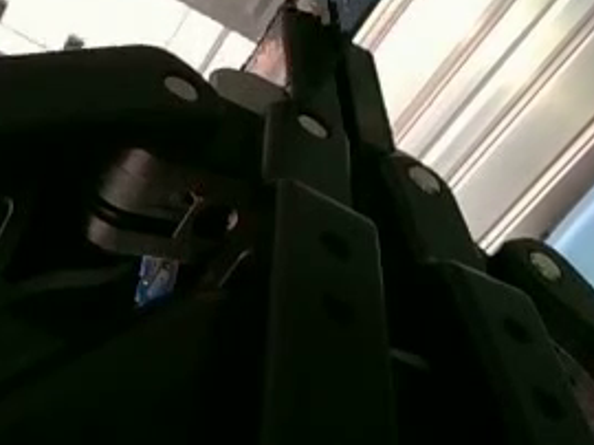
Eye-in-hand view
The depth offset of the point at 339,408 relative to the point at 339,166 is -0.044 metres.
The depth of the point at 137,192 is 0.110 metres.
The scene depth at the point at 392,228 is 0.122 metres.
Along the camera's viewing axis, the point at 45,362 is 0.076 metres out.
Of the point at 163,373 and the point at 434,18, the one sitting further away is the point at 434,18.
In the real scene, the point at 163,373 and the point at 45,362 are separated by 0.011 metres, point to point.
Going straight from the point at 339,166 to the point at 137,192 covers 0.029 metres.
